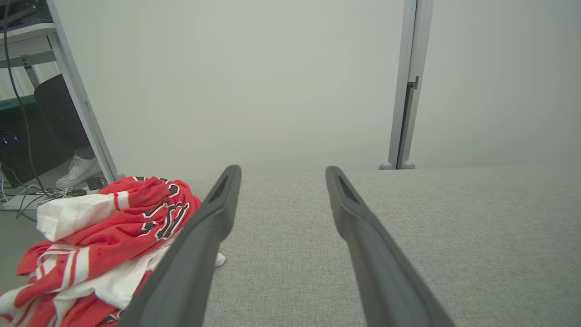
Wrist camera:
Question: depth from camera for the surface at (473, 23)
A: 109.9 cm B: 13.6 cm C: 54.8 cm D: 27.3 cm
Answer: C

Question: For the surface at (340, 221) and the surface at (347, 92), whose distance to the camera is larger?
A: the surface at (347, 92) B: the surface at (340, 221)
Answer: A

Question: From where the camera sits, does the surface at (356, 79) lie nearer than the surface at (433, 256)?
A: Yes B: No
Answer: B

Question: How far is it from the surface at (356, 79) over to the surface at (340, 221)?
A: 109.8 cm B: 62.6 cm
Answer: B

